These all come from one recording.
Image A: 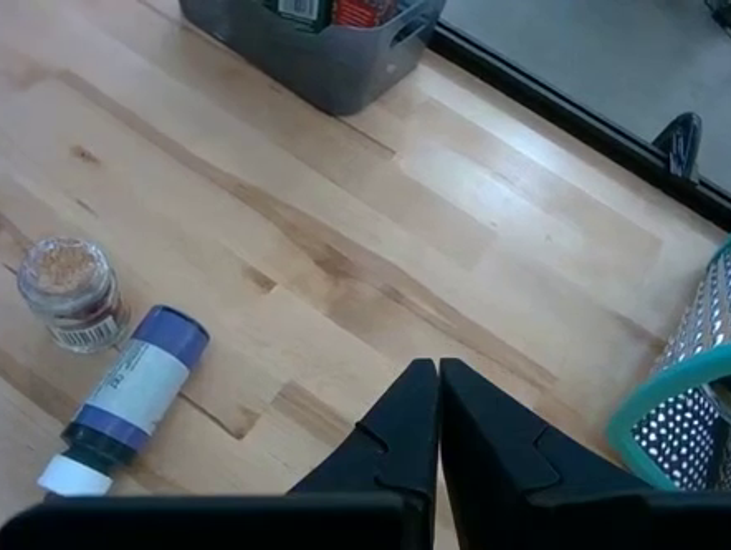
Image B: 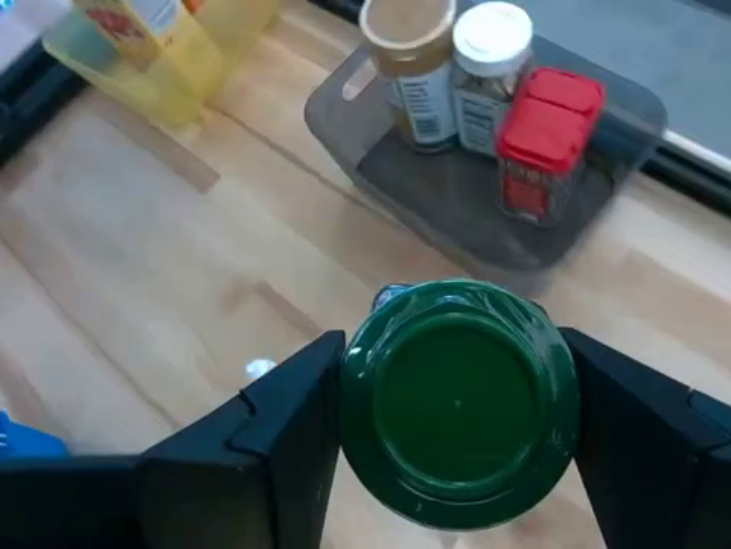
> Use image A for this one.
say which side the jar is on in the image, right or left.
Left
